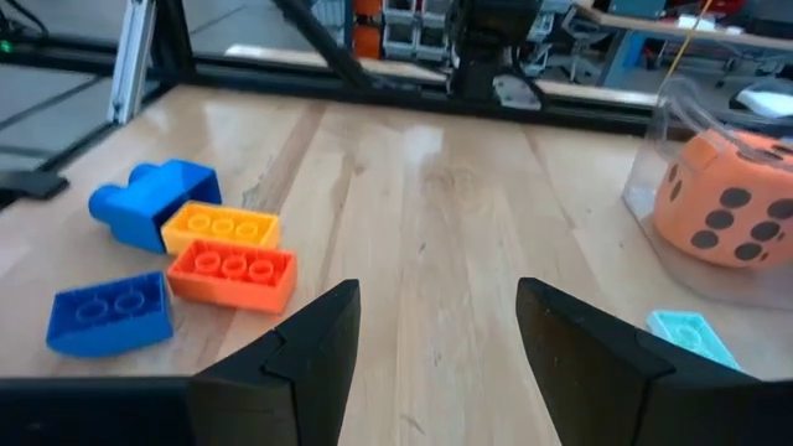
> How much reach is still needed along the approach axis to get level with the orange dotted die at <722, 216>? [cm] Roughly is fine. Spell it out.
seventeen centimetres
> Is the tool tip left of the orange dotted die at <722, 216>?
yes
